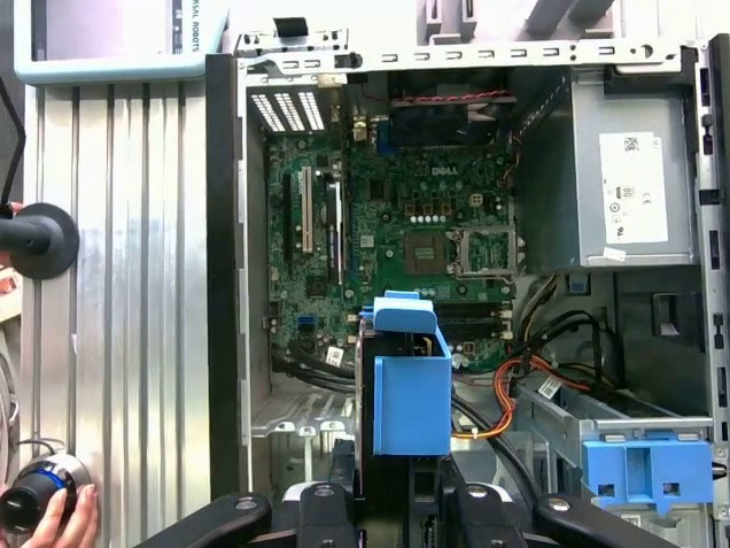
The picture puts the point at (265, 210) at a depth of 18.4 inches.
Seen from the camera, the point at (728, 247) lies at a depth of 11.8 inches.
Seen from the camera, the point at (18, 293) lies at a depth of 25.9 inches.
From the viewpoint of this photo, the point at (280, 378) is 18.2 inches away.
